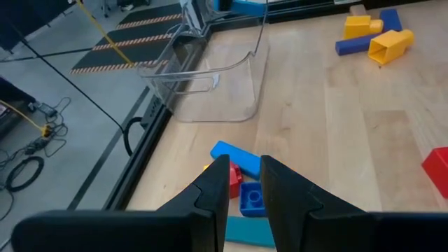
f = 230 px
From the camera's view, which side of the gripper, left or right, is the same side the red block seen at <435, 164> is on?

right

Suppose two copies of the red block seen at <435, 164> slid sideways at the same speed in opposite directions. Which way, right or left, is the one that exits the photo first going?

right

